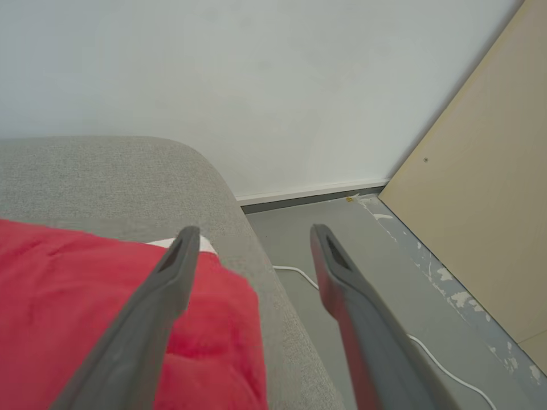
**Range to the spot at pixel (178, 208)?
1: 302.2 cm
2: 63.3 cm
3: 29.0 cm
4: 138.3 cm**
3

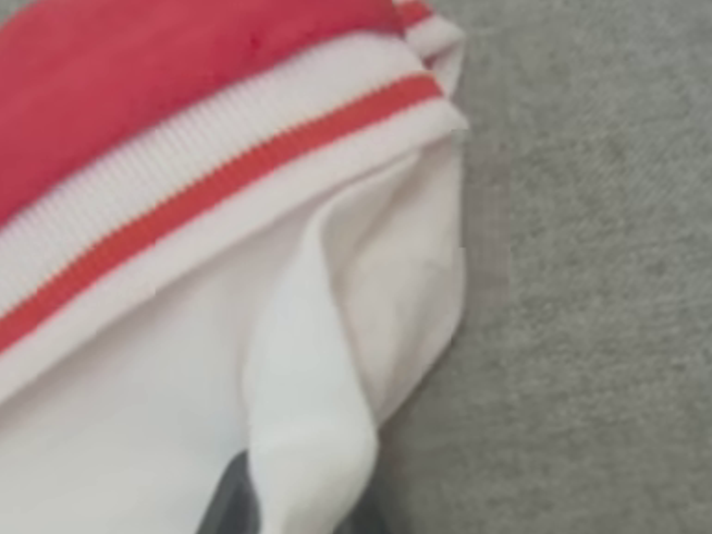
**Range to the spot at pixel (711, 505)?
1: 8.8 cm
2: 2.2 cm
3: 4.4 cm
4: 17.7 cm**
1

